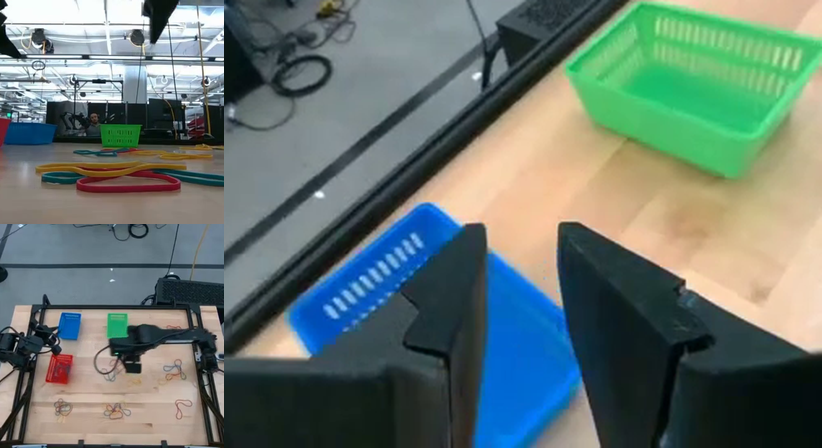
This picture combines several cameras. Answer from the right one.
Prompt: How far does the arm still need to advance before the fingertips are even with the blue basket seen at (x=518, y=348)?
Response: 16 centimeters more.

